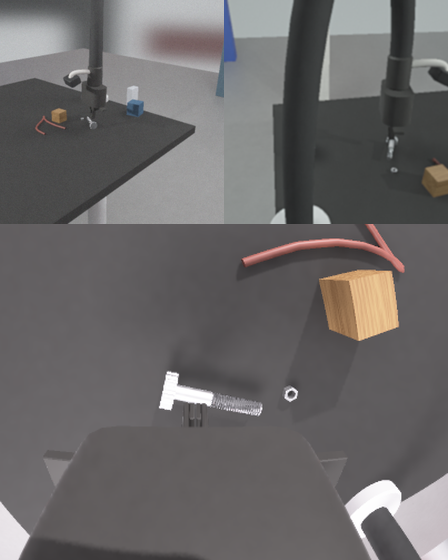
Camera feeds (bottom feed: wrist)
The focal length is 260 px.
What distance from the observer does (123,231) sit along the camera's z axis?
0.414ft

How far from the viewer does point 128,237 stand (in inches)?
5.06

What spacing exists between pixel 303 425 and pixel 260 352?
0.074 metres

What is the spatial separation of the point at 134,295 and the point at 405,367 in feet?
0.760

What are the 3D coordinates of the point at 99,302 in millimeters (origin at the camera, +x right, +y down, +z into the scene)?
(-77, -57, 141)

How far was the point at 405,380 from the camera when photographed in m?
0.202

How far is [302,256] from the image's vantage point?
149mm

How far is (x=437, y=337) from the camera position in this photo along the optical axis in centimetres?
19.0

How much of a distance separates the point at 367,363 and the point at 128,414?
19.1 centimetres

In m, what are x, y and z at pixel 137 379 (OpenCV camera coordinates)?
(-0.058, -0.009, 0.166)

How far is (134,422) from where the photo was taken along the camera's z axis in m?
0.179

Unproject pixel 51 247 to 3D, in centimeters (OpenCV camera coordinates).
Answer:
(-10.8, -9.4, 12.0)

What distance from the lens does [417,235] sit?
5.85 inches

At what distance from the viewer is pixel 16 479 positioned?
7.32 inches

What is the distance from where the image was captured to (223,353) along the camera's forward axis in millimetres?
168
